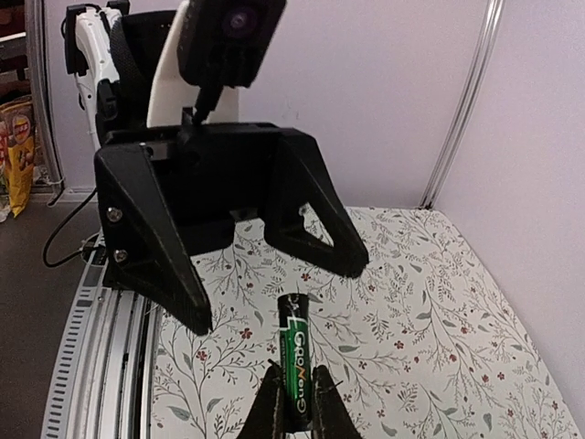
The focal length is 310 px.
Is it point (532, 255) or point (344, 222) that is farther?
point (532, 255)

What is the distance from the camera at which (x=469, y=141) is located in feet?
2.363

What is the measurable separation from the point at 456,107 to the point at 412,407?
716mm

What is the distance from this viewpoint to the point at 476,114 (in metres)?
0.685

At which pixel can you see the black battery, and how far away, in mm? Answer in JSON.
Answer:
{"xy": [294, 358], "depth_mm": 83}

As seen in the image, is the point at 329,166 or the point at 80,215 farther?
the point at 329,166

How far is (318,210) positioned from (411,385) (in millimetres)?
409

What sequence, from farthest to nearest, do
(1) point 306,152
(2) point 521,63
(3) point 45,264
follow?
(2) point 521,63, (3) point 45,264, (1) point 306,152

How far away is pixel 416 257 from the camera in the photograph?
65.2 centimetres

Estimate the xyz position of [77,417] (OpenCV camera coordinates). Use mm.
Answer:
(-281, 259, 278)

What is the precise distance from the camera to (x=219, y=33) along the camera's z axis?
0.349 ft

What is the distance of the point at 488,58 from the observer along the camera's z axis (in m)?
0.611

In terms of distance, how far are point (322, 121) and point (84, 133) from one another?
1.824ft

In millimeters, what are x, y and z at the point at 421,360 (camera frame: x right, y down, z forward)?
(209, 234, 444)

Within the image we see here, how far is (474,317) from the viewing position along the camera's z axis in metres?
0.526

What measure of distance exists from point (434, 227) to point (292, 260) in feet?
1.350

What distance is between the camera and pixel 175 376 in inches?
14.52

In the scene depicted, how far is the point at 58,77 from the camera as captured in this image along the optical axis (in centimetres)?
49.4
